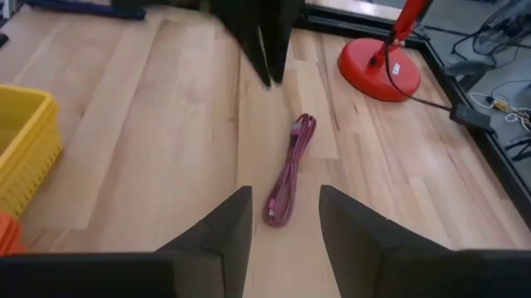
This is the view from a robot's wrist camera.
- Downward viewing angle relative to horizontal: 52 deg
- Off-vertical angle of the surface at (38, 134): 10 deg
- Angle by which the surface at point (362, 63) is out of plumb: 83 deg
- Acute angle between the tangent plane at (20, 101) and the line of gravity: 7 deg
